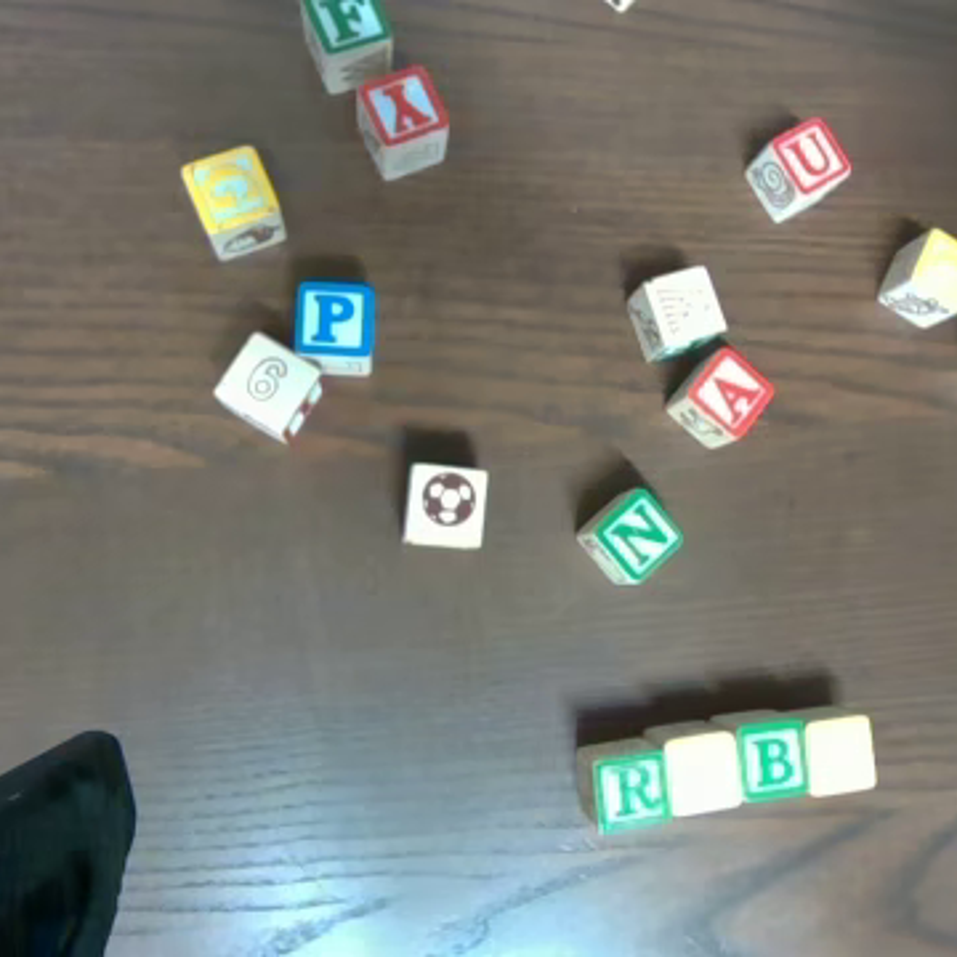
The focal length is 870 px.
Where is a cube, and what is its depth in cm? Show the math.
Pixel: (402, 115)
Opposite edges: (388, 78), (421, 167)
Size in the image = √((421 − 388)² + (167 − 78)²) = 95 px
Physical size ≈ 3.8 cm
Depth = focal length × physical size ÷ size in the image = 870 × 3.8 ÷ 95 = 34.8 cm
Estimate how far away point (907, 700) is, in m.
0.399
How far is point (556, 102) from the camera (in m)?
0.404
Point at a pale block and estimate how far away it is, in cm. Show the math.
Pixel: (447, 490)
Opposite edges: (442, 545), (450, 466)
Size in the image = √((450 − 442)² + (545 − 466)²) = 79 px
Physical size ≈ 3.1 cm
Depth = focal length × physical size ÷ size in the image = 870 × 3.1 ÷ 79 = 34.1 cm
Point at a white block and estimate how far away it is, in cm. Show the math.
Pixel: (272, 384)
Opposite edges: (231, 363), (309, 413)
Size in the image = √((309 − 231)² + (413 − 363)²) = 93 px
Physical size ≈ 3.5 cm
Depth = focal length × physical size ÷ size in the image = 870 × 3.5 ÷ 93 = 32.7 cm
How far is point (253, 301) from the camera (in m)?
0.366
